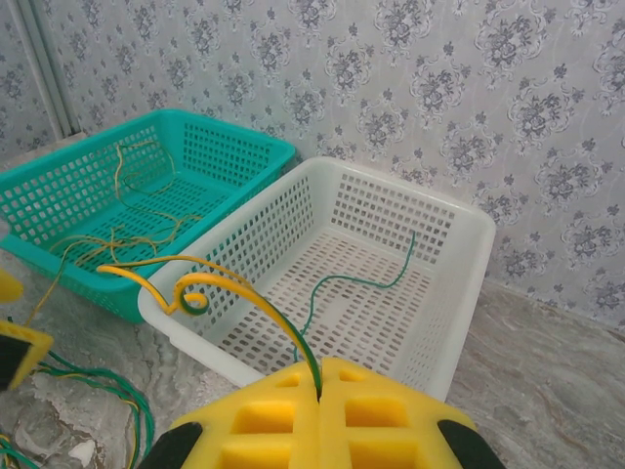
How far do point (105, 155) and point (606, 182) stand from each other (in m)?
0.647

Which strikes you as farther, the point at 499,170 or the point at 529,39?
the point at 499,170

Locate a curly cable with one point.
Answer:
(210,283)

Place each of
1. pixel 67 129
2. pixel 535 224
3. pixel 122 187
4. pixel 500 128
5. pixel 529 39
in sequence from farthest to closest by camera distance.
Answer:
pixel 67 129
pixel 122 187
pixel 535 224
pixel 500 128
pixel 529 39

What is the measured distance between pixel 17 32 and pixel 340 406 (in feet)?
2.941

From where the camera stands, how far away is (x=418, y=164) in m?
0.512

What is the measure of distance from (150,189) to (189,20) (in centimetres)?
26.4

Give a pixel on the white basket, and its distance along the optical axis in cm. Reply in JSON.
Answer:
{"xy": [458, 253], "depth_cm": 48.8}

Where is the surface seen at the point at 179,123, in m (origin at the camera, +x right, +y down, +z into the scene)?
(-0.225, -0.186, 0.635)

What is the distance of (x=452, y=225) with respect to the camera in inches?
19.54

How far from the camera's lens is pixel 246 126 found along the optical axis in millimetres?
607

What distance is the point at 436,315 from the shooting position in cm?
42.0

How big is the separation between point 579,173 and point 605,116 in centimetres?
6.5

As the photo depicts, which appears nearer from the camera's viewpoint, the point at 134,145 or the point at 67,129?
the point at 134,145

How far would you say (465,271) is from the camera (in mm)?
412

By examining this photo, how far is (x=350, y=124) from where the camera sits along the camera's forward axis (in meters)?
0.526

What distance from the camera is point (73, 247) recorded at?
50.4 cm

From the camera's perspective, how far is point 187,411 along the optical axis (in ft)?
1.170

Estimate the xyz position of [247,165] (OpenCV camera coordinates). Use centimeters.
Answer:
(-10.6, -11.1, 61.3)
